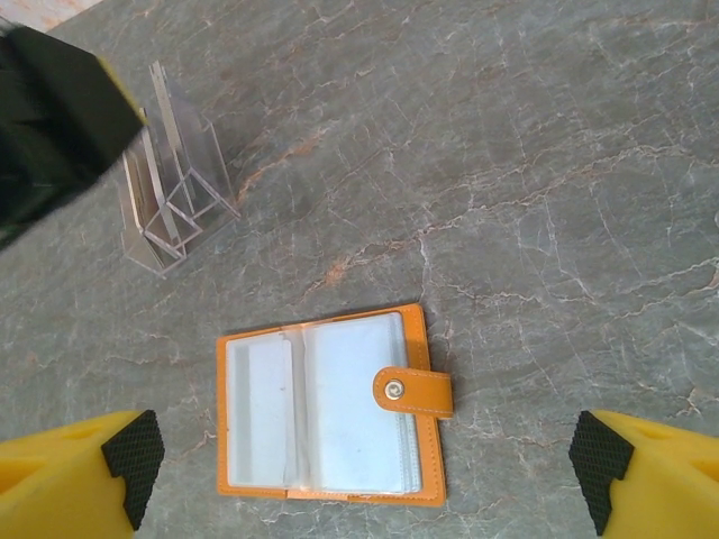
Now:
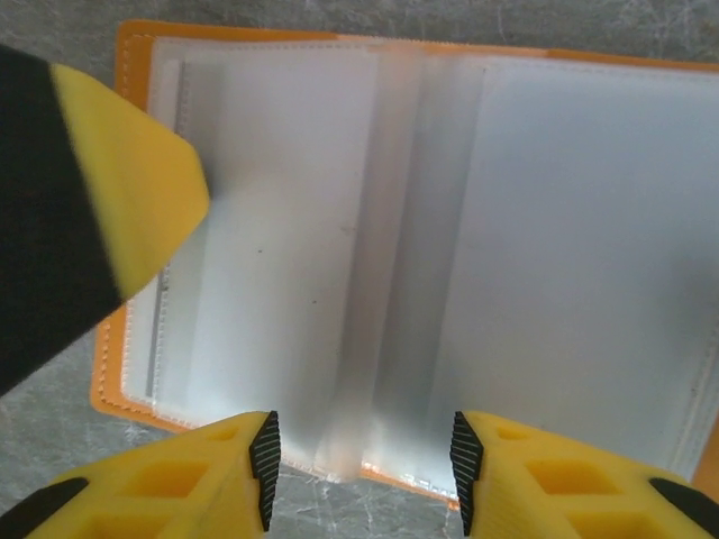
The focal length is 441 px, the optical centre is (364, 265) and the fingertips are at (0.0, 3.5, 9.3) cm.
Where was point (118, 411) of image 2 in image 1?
[229, 493]
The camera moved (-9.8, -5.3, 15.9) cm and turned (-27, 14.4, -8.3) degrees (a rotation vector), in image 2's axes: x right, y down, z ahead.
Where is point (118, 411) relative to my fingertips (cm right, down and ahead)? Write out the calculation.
Match in image 1: (229, 493)
Lens distortion: small
With the camera's turn undone = (229, 493) rotated by (27, -14.4, 8.3) degrees = (99, 250)
Disparity in y = 250 - 411 = -161 px
Pixels from centre = 250 - 265 = -15 px
Depth = (focal length * move down - pixels from centre * move ahead) / disparity = (441 * (-5.3) - (-15) * 15.9) / (-161) = (-2337.3 - (-238.5)) / (-161) = -2098.8 / (-161) = 13.0 cm
Right of the camera = (x - centre x) * depth / focal length = (118 - 364) * 13.0 / 441 = -7.3 cm
Down from the camera = (y - centre y) * depth / focal length = (411 - 265) * 13.0 / 441 = 4.3 cm
Offset = (right, down, depth) - fingertips = (-7.3, 4.3, 13.0) - (0.0, 3.5, 9.3) = (-7.3, 0.8, 3.7) cm
Would the fingertips close on that exact spot? no
